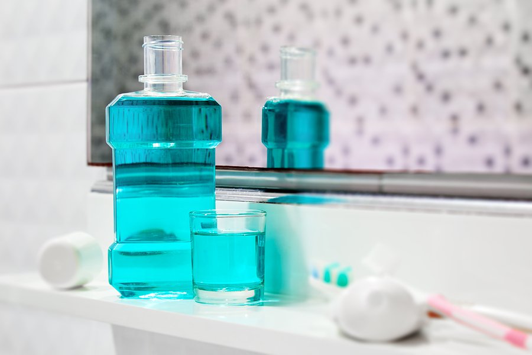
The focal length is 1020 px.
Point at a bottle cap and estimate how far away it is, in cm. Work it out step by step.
Pixel: (70, 260)
Opposite edges: (39, 270), (100, 250)
Span in pixels = √((100 − 39)² + (270 − 250)²) = 64 px
Physical span ≈ 4.8 cm
Distance = focal length × physical span / span in pixels = 1020 × 4.8 / 64 = 76.5 cm
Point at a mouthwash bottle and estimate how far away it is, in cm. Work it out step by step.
Pixel: (159, 174)
Opposite edges: (150, 296), (171, 35)
Span in pixels = √((171 − 150)² + (296 − 35)²) = 262 px
Physical span ≈ 18.9 cm
Distance = focal length × physical span / span in pixels = 1020 × 18.9 / 262 = 73.6 cm
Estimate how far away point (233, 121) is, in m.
0.767
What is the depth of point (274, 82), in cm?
73.8
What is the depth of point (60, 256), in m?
0.752
